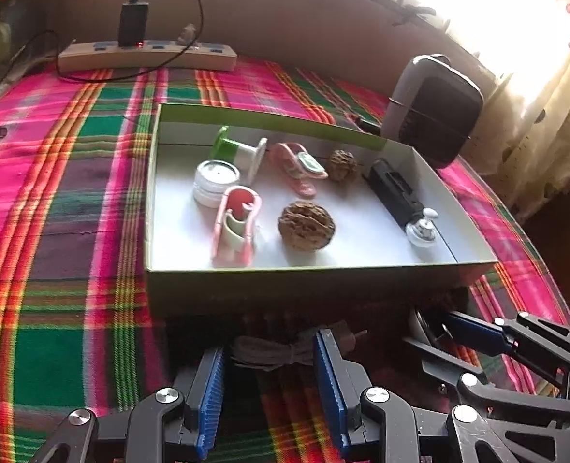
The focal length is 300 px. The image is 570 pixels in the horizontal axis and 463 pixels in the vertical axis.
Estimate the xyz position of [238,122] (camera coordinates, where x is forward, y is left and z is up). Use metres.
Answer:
(0.214, 0.034, 0.083)

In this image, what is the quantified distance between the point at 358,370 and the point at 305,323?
5.9 centimetres

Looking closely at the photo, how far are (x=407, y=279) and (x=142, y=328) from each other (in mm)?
139

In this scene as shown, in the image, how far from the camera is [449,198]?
0.24m

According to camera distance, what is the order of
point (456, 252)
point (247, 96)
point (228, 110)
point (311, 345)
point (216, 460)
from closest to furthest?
point (216, 460) < point (311, 345) < point (228, 110) < point (456, 252) < point (247, 96)

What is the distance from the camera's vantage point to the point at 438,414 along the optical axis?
6.7 centimetres

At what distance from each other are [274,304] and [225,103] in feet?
0.78

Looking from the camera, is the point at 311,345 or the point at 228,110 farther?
the point at 228,110

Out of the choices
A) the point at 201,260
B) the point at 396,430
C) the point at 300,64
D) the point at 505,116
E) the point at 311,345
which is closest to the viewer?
the point at 396,430

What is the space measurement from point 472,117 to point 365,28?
34.4 cm

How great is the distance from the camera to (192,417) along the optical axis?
6.5 cm

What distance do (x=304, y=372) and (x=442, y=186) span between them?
211mm

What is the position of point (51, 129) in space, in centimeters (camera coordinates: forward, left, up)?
(18.6, 19.7, 9.5)

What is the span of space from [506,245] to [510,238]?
0.141 feet

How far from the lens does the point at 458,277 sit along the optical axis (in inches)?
7.23

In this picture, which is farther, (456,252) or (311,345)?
(456,252)

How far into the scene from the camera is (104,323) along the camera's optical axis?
0.11 metres

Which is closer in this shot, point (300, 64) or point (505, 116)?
point (300, 64)

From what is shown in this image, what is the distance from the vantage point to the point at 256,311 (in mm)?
135

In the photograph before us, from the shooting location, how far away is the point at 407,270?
146 millimetres

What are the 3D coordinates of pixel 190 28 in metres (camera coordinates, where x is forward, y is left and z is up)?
(0.355, 0.134, 0.309)

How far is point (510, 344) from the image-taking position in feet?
0.41

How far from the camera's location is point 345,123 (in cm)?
35.7
